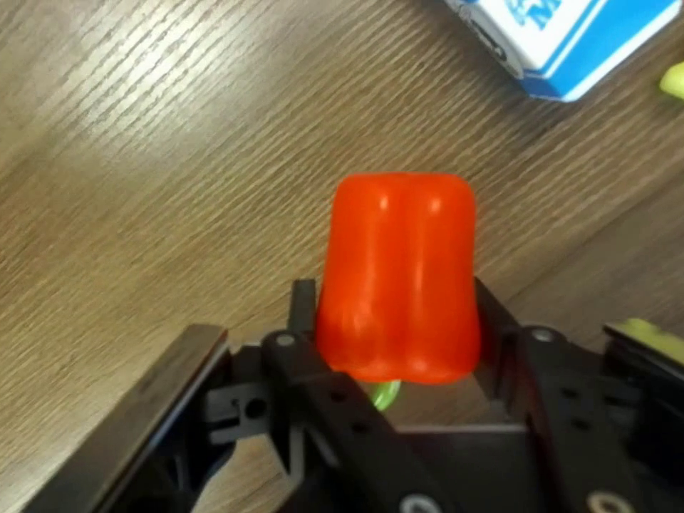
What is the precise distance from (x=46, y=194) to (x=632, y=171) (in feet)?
0.84

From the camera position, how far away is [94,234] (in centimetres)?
23.9

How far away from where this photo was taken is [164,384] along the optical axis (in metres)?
0.10

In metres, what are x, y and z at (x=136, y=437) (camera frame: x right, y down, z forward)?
(-0.036, 0.032, 0.088)

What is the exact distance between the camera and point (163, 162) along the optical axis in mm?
229

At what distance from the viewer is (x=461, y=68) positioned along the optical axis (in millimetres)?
217

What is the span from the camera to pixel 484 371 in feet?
0.49

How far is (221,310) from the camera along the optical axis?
249 mm

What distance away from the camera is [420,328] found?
140 mm

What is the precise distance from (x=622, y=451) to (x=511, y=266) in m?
0.16

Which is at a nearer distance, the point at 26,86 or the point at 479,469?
the point at 479,469

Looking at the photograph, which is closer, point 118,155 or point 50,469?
point 118,155

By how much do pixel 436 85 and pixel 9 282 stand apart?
221 mm

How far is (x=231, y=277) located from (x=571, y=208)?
154 millimetres

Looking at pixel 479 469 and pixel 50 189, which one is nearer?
pixel 479 469

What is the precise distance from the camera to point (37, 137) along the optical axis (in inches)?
8.88

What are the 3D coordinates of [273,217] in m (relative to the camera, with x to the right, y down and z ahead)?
(-0.031, -0.018, 0.236)
